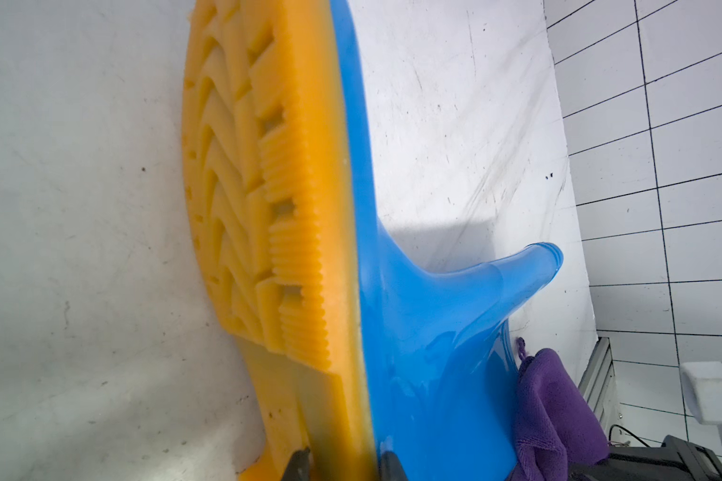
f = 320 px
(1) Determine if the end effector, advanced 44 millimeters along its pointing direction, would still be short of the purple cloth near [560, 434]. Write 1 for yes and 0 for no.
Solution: 1
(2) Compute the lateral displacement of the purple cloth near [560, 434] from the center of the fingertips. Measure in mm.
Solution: right by 176
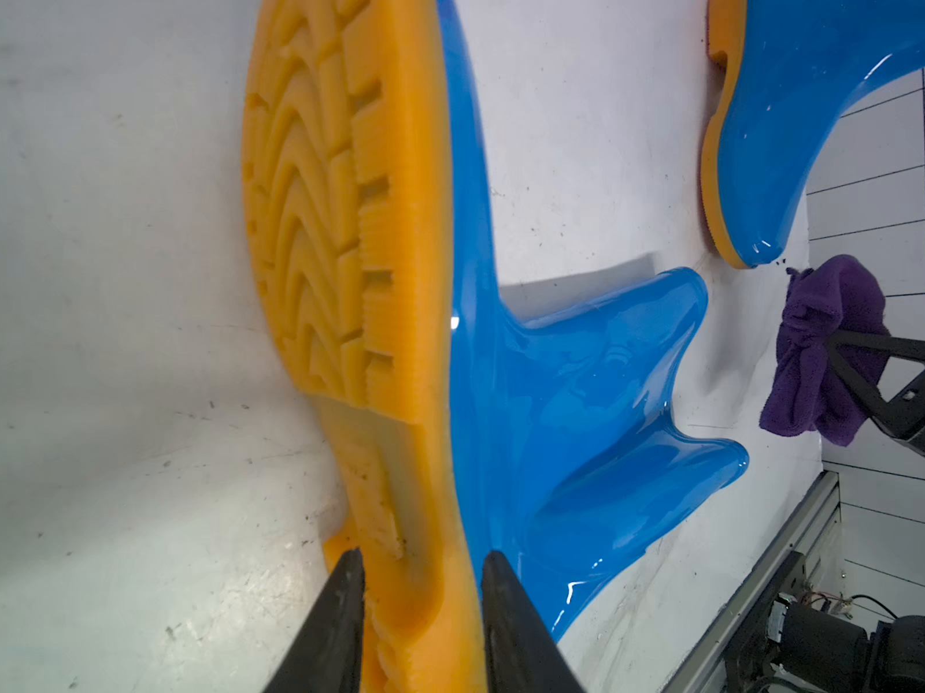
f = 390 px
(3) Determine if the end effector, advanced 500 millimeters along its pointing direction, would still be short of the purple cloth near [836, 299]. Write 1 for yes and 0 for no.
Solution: 0
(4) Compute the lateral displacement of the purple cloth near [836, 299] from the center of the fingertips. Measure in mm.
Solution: right by 315
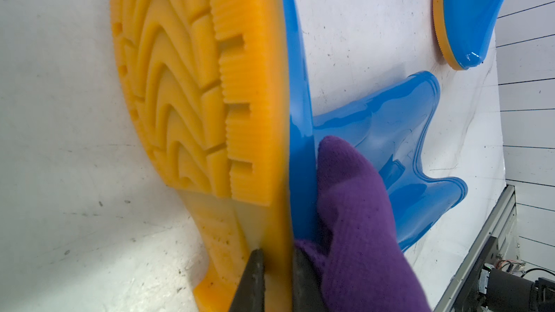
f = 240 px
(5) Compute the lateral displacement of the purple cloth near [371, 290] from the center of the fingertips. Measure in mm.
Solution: right by 27
